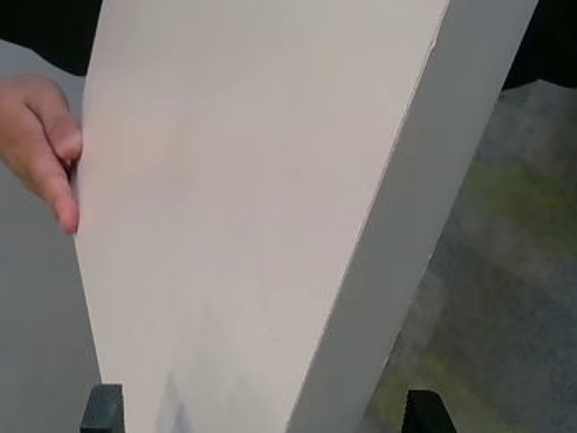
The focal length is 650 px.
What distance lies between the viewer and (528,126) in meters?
1.121

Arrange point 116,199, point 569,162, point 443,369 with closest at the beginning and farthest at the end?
point 116,199 → point 569,162 → point 443,369

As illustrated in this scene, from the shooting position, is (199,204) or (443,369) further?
(443,369)

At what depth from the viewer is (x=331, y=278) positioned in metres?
0.117

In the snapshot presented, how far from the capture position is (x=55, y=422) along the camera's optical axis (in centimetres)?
143.4

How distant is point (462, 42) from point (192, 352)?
4.26 inches

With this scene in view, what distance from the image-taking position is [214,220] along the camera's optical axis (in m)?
0.176

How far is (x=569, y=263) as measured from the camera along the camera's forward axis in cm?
101.0

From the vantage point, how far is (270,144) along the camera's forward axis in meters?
0.152

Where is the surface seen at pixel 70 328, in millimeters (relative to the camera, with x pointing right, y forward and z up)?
(-479, 1376, -245)

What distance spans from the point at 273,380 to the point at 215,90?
97 mm

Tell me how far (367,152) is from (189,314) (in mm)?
88

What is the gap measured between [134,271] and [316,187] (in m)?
0.135

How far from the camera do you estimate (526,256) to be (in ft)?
3.535

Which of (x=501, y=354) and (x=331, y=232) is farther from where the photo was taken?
(x=501, y=354)

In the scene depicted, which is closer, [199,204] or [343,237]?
[343,237]

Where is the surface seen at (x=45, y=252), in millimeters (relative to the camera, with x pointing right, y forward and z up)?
(-504, 1300, -73)

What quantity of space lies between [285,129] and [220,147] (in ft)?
0.130

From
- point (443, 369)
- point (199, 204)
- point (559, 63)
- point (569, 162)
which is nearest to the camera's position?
point (199, 204)

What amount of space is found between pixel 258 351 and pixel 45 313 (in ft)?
4.332

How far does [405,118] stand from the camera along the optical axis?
106mm

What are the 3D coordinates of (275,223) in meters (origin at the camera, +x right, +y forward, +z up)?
(-0.003, 0.142, -0.002)

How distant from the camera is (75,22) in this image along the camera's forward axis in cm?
60.2
